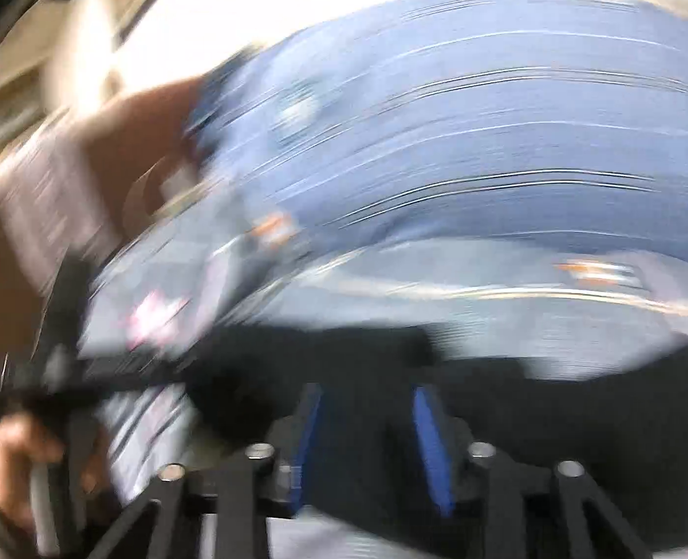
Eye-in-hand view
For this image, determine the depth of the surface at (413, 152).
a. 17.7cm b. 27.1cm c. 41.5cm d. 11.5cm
c
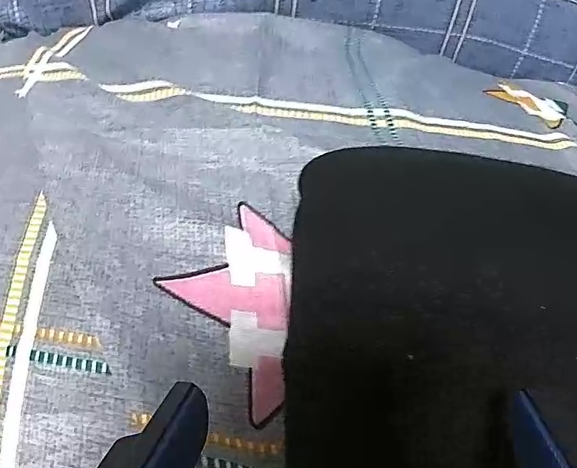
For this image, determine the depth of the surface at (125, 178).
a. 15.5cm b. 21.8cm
b
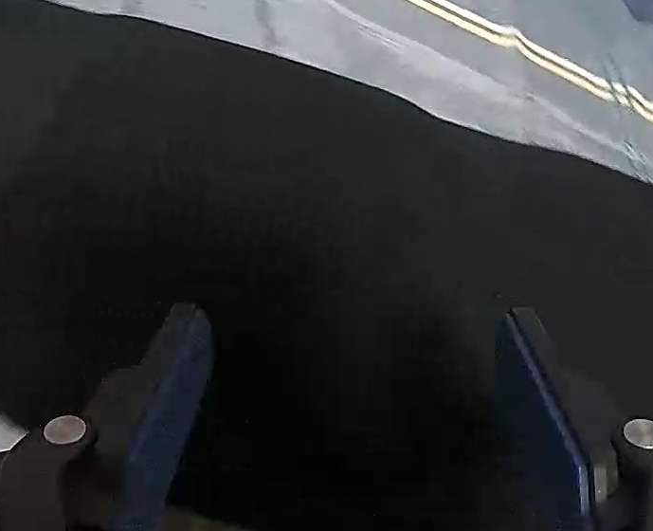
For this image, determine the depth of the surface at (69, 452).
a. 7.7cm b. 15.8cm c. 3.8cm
a
